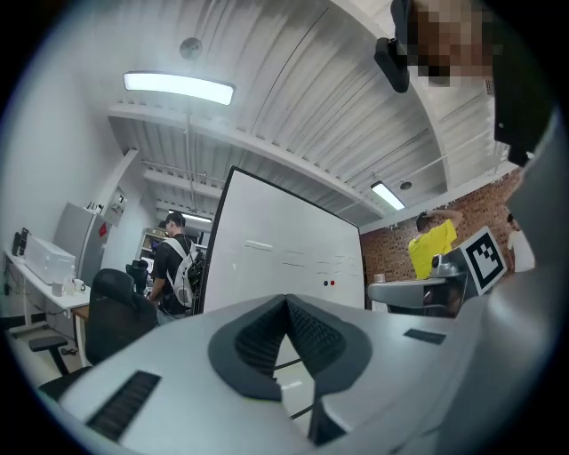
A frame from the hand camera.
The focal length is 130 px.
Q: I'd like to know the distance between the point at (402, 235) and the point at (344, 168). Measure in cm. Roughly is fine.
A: 245 cm
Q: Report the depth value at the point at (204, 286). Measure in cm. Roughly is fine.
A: 41 cm
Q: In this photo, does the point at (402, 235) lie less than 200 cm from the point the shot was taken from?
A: no
